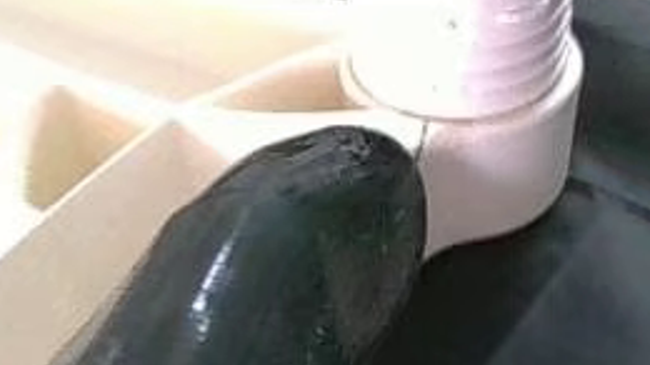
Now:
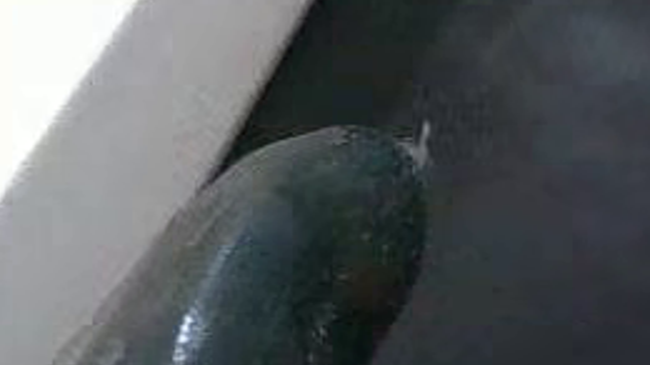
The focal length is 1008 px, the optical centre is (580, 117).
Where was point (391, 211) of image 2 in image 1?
on the gripper
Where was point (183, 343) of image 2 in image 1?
on the gripper
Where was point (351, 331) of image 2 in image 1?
on the gripper
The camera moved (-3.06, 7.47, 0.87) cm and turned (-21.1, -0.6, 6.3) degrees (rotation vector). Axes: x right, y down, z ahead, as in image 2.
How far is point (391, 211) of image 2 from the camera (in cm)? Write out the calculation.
In image 1: it moves with the camera, so can't triangulate
Estimated depth ≈ 9.0 cm
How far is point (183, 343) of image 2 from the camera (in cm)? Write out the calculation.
In image 1: it moves with the camera, so can't triangulate
Estimated depth ≈ 6.3 cm
